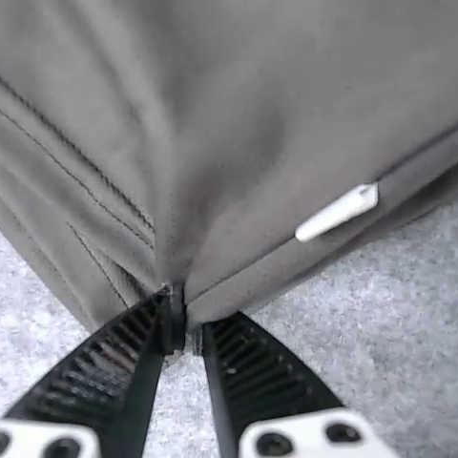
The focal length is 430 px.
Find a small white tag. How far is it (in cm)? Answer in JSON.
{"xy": [337, 213], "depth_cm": 12.8}
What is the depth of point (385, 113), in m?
0.128
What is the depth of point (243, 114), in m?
0.134
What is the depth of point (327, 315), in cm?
13.8
